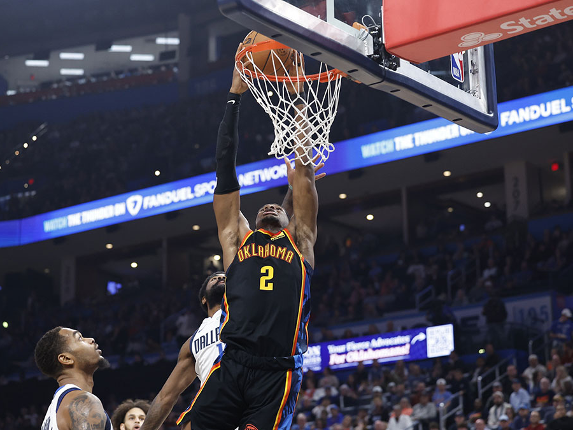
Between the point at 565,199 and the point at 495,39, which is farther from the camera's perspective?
the point at 565,199

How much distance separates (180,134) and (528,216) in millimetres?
9956

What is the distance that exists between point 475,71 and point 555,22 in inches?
37.4

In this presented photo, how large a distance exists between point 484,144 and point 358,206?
5554 millimetres

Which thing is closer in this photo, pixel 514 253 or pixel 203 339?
pixel 203 339

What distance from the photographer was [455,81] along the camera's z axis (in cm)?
502

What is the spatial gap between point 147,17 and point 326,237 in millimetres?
10595

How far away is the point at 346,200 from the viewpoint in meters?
23.4

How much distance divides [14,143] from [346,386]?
653 inches

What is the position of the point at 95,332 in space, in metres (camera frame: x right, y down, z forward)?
(-4.85, 2.99, 21.94)

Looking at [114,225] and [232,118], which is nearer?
[232,118]

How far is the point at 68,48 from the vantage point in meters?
30.7

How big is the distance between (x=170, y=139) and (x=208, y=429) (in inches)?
805

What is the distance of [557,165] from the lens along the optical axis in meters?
20.3

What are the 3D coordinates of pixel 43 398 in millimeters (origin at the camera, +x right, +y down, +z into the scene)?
(-5498, 4151, 19523)

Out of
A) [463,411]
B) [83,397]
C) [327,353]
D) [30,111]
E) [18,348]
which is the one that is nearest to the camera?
[83,397]

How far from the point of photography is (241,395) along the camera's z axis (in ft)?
13.7

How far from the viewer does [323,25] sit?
4.28m

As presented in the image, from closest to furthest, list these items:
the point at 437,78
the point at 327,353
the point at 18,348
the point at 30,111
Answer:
the point at 437,78 → the point at 327,353 → the point at 18,348 → the point at 30,111

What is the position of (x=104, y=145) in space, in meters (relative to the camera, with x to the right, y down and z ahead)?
(-5.40, -2.06, 25.57)

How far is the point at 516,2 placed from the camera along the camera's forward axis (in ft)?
13.3

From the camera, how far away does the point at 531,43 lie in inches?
760

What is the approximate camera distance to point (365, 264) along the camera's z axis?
1964 centimetres
